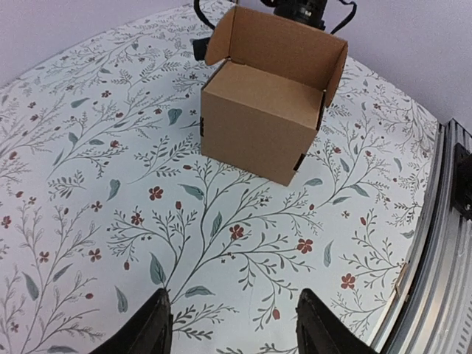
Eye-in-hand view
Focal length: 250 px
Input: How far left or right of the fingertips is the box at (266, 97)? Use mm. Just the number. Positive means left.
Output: -30
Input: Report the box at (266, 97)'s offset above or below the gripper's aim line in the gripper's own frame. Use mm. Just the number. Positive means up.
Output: 55
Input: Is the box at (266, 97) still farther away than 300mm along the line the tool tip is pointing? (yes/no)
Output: No.
